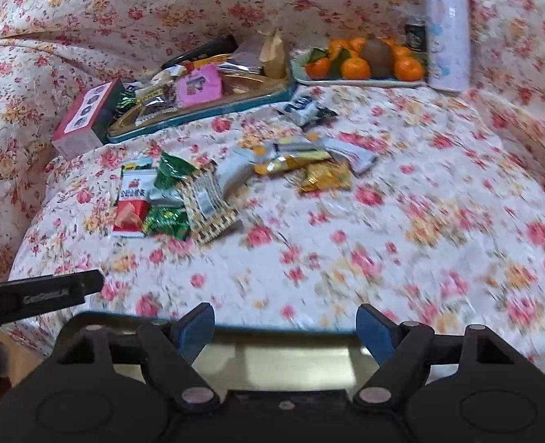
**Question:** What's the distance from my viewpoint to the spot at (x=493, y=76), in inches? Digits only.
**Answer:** 12.3

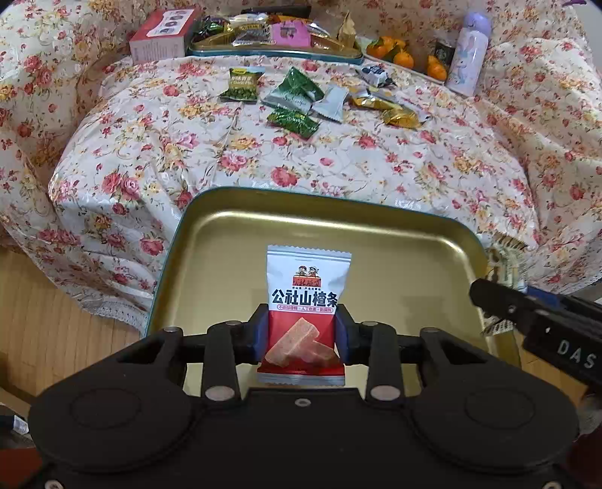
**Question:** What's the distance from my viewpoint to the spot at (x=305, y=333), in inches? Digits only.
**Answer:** 5.3

